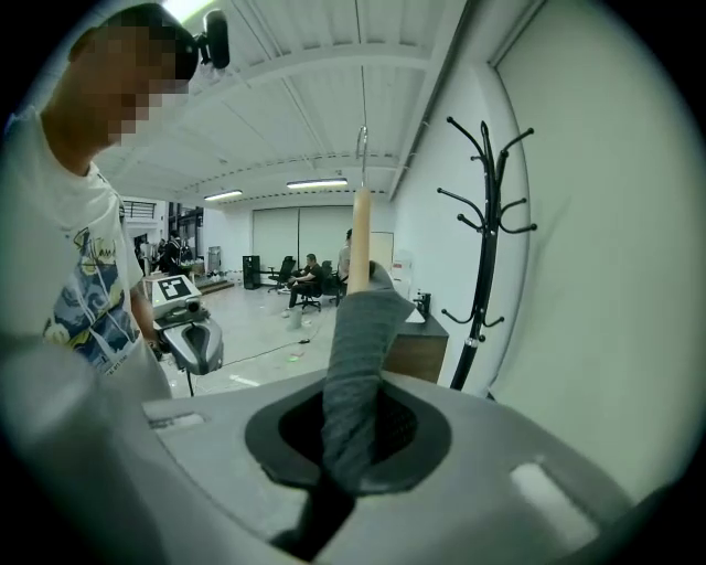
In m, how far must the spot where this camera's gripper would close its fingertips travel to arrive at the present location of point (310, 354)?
2.02

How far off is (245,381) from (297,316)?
130.7 centimetres

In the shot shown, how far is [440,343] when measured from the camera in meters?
1.03

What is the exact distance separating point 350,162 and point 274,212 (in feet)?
9.43

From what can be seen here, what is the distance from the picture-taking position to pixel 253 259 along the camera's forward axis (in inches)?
177.50

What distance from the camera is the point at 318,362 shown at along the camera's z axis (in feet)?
5.75

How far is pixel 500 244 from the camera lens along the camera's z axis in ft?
1.99

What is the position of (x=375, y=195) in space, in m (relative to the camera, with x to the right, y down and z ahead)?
(0.576, -2.290, 4.129)

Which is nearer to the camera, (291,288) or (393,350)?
(393,350)

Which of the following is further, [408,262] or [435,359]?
[408,262]

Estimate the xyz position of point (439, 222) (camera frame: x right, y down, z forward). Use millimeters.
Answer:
(763, -530, 1344)

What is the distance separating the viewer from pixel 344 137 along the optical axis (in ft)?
6.44

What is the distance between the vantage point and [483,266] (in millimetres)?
429

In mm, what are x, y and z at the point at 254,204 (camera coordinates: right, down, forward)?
(-2954, -2287, 4253)

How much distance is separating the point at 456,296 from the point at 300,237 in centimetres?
432.2

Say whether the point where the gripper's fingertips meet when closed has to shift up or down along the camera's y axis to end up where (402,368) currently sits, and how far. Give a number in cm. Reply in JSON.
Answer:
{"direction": "down", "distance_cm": 57.4}

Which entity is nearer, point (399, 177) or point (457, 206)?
point (457, 206)

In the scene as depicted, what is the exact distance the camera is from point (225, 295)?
375.3 cm

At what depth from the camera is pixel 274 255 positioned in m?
4.58

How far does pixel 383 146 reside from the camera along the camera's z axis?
7.073ft

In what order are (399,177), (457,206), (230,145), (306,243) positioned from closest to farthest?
(457,206)
(230,145)
(399,177)
(306,243)

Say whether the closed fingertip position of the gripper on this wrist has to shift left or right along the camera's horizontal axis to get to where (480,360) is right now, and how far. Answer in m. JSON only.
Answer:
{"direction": "right", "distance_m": 0.659}

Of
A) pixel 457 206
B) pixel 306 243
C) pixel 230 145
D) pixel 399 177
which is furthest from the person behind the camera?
pixel 306 243

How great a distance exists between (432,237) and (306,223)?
3788 mm

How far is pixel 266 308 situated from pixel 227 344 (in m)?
1.39

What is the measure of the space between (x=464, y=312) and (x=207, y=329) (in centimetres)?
113.7

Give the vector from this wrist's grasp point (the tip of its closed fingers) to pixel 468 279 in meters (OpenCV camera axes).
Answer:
(0.693, -0.065, 0.780)
